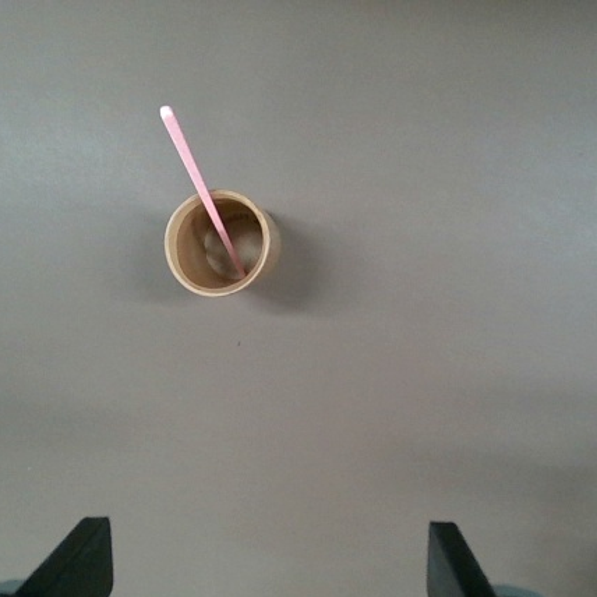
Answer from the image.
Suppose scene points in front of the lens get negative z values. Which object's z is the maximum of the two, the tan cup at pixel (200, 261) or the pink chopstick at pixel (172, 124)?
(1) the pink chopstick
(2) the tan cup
(1) the pink chopstick
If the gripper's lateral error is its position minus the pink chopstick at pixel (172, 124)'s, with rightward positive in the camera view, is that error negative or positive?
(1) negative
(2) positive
(2) positive
